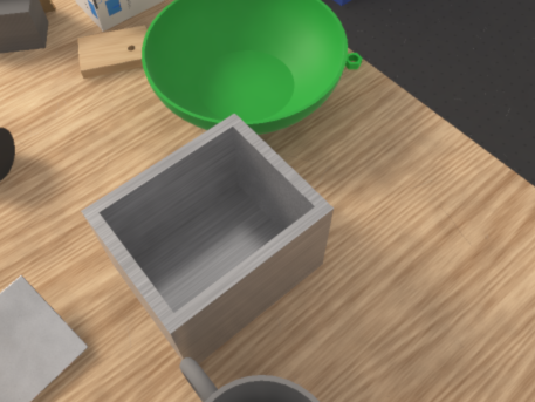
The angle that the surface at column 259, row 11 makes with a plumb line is 40 degrees.
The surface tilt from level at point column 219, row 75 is 0 degrees.
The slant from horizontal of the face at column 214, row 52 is 30 degrees.
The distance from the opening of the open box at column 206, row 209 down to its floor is 8 cm.
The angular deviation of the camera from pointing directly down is 31 degrees.
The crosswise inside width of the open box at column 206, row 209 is 9 cm.
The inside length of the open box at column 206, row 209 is 12 cm.
